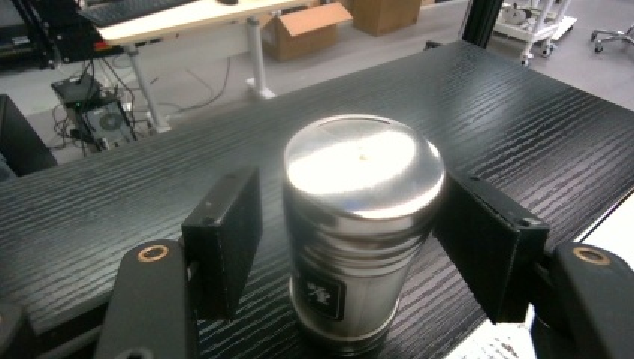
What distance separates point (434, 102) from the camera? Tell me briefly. It's about 25.2 centimeters away.
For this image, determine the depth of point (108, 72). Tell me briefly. Depth: 208.9 centimeters.
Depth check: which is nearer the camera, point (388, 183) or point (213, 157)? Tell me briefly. Point (388, 183) is closest.
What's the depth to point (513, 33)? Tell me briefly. It's roughly 230.4 centimeters from the lens.
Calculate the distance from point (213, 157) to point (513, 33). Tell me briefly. It's about 276.6 centimeters.
